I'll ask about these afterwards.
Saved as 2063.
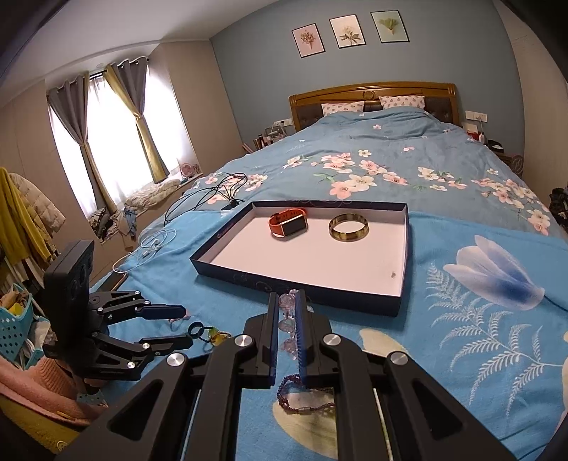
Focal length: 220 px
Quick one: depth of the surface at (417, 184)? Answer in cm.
57.2
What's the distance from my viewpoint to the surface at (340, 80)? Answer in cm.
174.0
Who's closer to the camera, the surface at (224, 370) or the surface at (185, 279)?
surface at (224, 370)
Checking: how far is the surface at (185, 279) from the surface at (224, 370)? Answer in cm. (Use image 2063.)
31.0
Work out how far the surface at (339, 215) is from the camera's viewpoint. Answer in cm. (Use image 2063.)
35.3
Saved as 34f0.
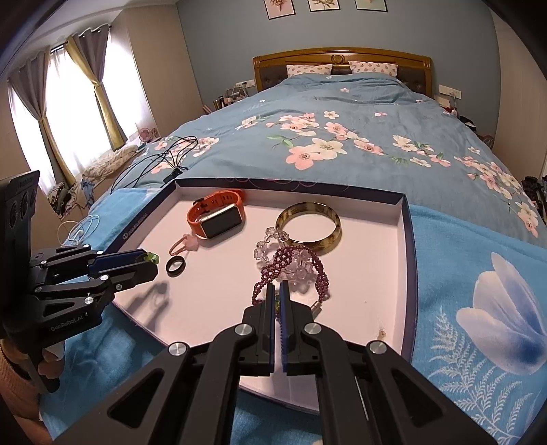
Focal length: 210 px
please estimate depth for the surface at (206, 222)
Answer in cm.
20.2
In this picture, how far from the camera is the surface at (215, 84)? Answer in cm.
208.5
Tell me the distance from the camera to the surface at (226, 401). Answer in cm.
4.4
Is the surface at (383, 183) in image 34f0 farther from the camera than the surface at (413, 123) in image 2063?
No
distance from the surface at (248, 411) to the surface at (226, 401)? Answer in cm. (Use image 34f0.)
8.6
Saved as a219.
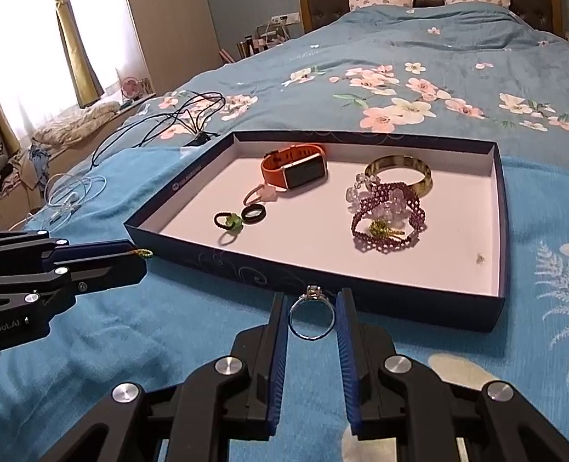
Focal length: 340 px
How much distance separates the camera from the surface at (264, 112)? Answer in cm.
65.4
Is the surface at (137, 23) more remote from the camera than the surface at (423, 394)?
Yes
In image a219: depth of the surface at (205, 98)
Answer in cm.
107.9
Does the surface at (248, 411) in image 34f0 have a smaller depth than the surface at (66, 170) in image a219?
Yes
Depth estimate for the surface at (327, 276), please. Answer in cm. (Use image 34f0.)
16.3
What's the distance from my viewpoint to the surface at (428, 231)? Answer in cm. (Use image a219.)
23.7
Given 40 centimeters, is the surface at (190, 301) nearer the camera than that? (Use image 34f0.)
Yes
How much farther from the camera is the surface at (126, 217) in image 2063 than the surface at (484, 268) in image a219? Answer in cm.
152.6
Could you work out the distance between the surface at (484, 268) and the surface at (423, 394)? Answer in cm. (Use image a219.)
17.0
